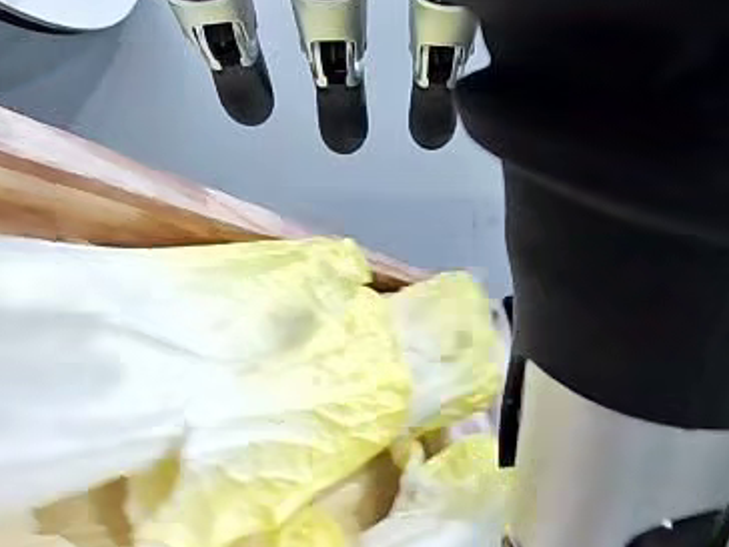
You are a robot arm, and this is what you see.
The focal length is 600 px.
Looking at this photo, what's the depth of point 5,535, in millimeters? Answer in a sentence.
The z-distance from the camera to point 5,535 is 143 mm.

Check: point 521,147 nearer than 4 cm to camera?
no

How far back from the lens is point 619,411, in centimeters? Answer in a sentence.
From where the picture was taken, point 619,411 is about 6.9 cm away.

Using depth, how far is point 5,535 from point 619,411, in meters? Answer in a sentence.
A string stretched from point 5,535 to point 619,411 would measure 0.132 m.

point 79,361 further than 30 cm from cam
no

